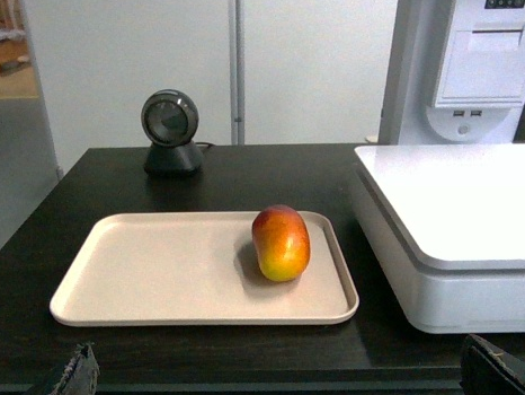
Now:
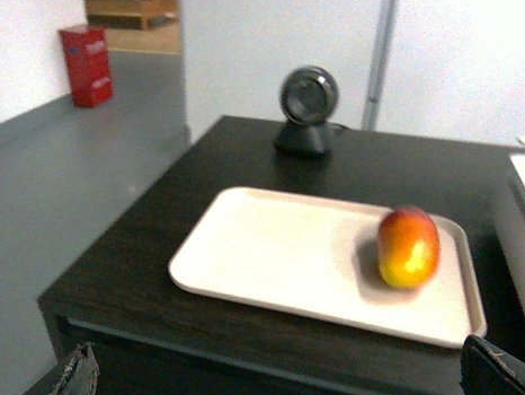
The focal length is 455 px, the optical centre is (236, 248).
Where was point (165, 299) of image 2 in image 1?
[49, 340]
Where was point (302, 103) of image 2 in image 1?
[165, 125]
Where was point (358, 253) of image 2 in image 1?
[239, 256]
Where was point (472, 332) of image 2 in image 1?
[350, 307]
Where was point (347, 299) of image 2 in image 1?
[235, 301]
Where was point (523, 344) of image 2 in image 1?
[393, 309]
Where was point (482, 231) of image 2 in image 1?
[344, 218]
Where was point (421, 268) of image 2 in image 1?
[296, 258]
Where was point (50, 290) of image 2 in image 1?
out of view
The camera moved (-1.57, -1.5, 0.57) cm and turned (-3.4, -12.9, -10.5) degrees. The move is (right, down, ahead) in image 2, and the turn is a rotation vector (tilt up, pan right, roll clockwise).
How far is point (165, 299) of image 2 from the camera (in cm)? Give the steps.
In image 1: (49, 340)
Lens distortion: small
Without the rotation = (49, 340) rotated by (3.4, 12.9, 10.5) degrees = (151, 283)
Parallax in y = 283 − 299 = -16 px
Pixels from centre = 283 − 248 = 35 px
Depth = (focal length × move down − pixels from centre × move ahead) ÷ parallax = (455 × (-1.5) − 35 × 0.57) ÷ (-16) = (-682.5 − 19.95) ÷ (-16) = -702.45 ÷ (-16) = 43.9 cm
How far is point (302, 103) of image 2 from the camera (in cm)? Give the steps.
In image 1: (165, 125)
Lens distortion: small
Without the rotation = (165, 125) rotated by (3.4, 12.9, 10.5) degrees = (294, 94)
Parallax in y = 94 − 103 = -9 px, too small to triangulate
Estimated depth ≈ 70.9 cm
